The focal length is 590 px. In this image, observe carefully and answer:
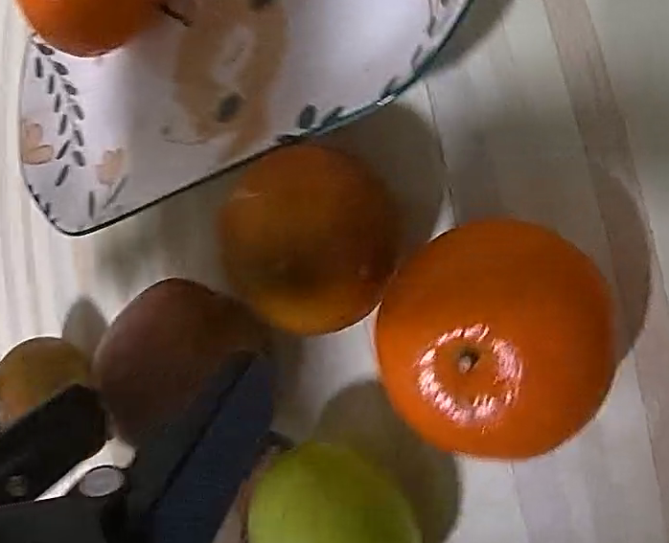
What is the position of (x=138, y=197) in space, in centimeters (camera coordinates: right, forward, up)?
(-8.1, 23.2, 2.7)

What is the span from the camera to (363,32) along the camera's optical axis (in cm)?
18.8

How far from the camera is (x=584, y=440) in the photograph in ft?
0.53

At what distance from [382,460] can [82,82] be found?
9.29 inches

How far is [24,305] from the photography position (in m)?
0.35

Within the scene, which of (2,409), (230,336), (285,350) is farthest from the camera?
(2,409)

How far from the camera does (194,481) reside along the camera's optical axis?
3.49 inches

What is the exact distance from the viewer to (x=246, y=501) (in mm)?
242

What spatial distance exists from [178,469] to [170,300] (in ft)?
0.39

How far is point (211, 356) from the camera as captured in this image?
19.2 centimetres

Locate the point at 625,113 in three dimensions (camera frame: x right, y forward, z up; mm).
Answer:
(82, 150, 45)

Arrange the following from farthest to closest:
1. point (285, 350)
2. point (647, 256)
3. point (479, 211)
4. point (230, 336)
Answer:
1. point (285, 350)
2. point (230, 336)
3. point (479, 211)
4. point (647, 256)

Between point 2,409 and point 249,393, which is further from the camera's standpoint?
point 2,409

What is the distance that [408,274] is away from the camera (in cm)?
14.7

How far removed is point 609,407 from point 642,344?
0.071 feet

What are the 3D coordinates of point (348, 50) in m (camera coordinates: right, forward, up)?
(0.003, 0.191, 0.074)

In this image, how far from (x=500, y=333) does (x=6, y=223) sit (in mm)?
352

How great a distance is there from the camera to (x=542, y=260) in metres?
0.13

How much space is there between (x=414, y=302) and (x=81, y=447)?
0.319ft

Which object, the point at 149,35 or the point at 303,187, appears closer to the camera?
the point at 303,187

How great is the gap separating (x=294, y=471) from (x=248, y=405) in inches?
2.87

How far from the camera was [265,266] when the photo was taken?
0.515ft

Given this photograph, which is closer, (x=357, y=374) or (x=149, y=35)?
(x=357, y=374)
